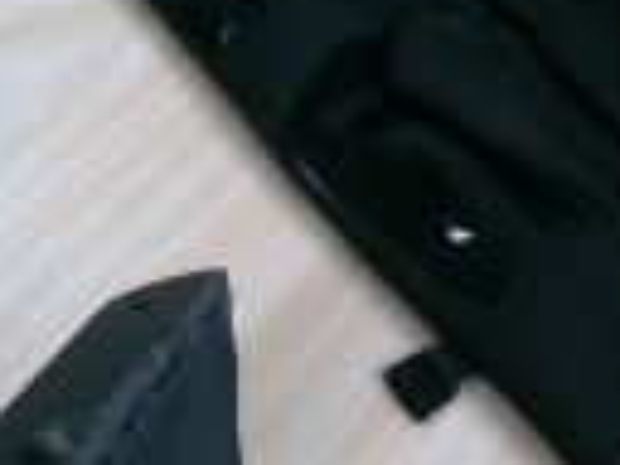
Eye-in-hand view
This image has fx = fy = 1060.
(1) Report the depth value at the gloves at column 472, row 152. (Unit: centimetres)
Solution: 26
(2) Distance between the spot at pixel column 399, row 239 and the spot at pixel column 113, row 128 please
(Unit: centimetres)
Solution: 7
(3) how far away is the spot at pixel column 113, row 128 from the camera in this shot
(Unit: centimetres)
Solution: 24
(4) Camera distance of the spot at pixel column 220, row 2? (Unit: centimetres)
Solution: 26
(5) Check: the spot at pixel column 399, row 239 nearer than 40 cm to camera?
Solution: yes
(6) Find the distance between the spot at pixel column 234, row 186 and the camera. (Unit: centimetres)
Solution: 24
